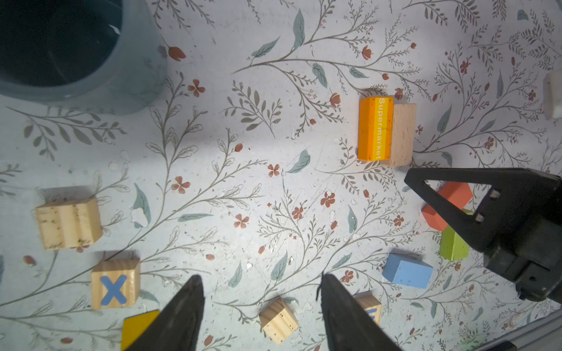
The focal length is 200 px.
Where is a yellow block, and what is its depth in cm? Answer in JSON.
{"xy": [375, 107], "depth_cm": 19.0}
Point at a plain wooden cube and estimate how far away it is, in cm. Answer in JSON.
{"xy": [278, 321], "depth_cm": 20.1}
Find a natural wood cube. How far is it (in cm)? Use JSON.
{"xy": [116, 275], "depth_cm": 15.4}
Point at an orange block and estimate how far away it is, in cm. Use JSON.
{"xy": [455, 192], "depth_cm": 23.8}
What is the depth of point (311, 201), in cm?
20.6
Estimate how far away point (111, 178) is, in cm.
15.6
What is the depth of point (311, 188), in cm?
20.3
